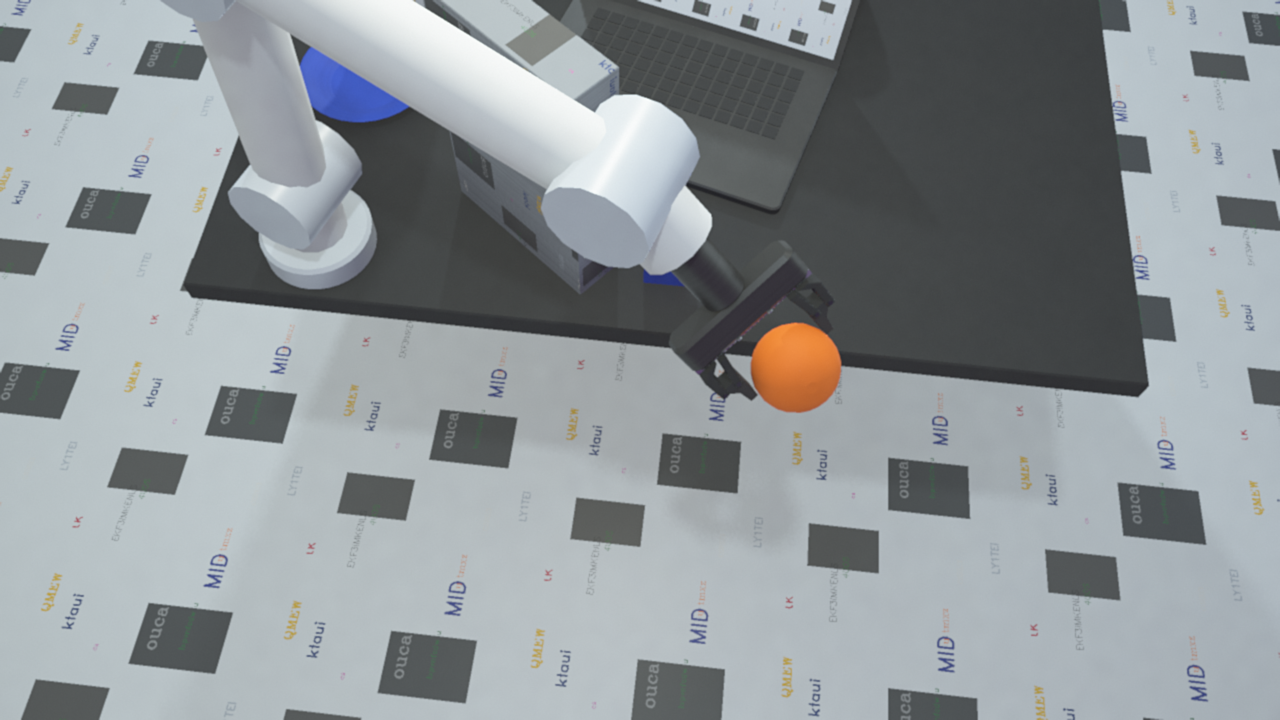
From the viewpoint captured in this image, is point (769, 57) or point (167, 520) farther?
point (167, 520)

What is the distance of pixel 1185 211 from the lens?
212.0 cm

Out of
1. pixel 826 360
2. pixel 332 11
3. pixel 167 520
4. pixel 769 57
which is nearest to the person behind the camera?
pixel 332 11

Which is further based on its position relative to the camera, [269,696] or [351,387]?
[351,387]

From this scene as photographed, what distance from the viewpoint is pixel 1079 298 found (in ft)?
3.75

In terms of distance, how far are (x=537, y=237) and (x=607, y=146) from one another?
344 millimetres

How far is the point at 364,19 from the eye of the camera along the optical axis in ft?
2.53

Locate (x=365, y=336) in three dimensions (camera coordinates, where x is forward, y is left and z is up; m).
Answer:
(1.951, 0.493, 0.042)

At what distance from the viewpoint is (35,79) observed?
222.6 centimetres

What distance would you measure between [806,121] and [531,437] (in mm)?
833

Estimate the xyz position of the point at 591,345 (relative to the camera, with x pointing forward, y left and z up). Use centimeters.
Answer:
(195.1, 8.7, 2.6)

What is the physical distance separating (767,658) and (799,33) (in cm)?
94.4

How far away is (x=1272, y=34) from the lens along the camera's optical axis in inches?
92.67

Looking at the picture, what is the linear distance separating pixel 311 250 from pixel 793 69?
58.7 cm

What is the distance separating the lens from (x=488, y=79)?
78.1 cm

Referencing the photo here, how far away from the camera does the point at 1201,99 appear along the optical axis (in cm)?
226.0

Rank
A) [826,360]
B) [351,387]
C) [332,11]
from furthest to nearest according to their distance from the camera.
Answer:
[351,387] → [826,360] → [332,11]

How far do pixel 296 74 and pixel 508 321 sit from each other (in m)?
0.33

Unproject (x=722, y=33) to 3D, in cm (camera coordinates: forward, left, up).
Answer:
(129.9, -9.9, 39.0)

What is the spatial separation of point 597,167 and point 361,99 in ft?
1.90

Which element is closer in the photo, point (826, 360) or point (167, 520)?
point (826, 360)

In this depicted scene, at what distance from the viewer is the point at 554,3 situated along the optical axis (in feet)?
4.38

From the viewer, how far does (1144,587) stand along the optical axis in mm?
1756
